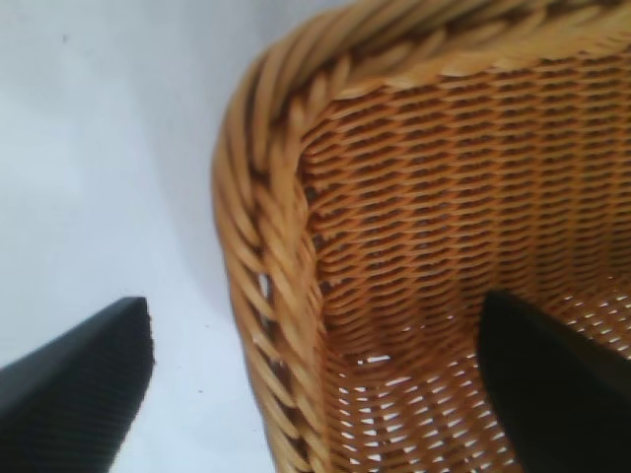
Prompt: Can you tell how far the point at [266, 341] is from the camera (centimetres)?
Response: Looking through the camera, the point at [266, 341] is about 11.4cm away.

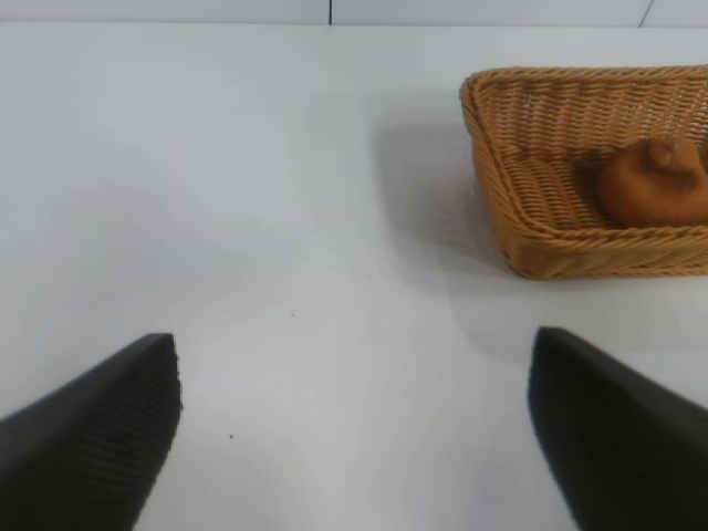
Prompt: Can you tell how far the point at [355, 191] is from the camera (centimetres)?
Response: Looking through the camera, the point at [355, 191] is about 51.0cm away.

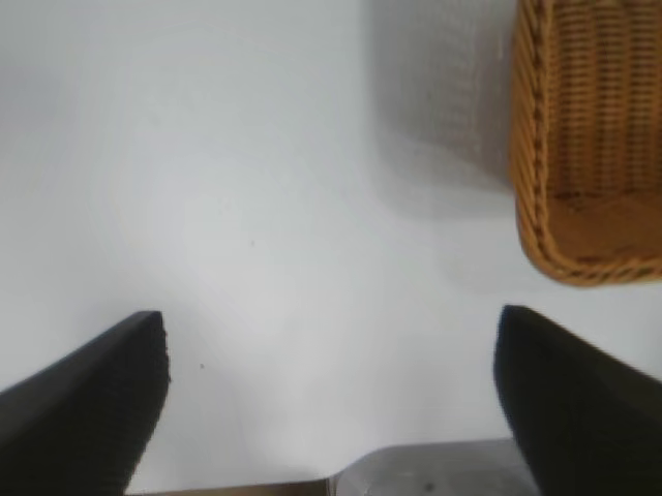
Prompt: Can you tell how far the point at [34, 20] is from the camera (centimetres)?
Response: Looking through the camera, the point at [34, 20] is about 31.3cm away.

